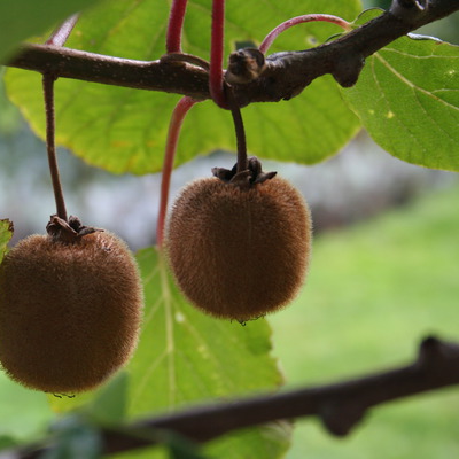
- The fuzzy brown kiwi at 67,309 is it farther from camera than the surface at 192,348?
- no
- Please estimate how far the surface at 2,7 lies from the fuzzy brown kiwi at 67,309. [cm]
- ~15.8 cm
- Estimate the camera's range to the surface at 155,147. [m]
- Approximately 0.613 m.
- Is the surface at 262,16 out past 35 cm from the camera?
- yes
